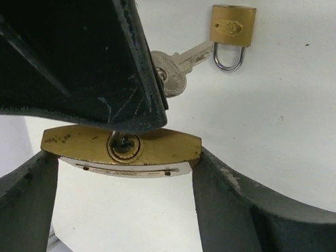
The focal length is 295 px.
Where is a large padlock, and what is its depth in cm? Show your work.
Position in the image: (163, 145)
Edge pixels: (41, 148), (200, 155)
Size in the image = sqrt((200 - 41)^2 + (155 - 148)^2) = 159 px
True size ≈ 6.8 cm
Distance = focal length * true size / size in the image = 295 * 6.8 / 159 = 12.6 cm
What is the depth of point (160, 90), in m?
0.099
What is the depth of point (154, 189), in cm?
42.3
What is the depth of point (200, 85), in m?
0.305
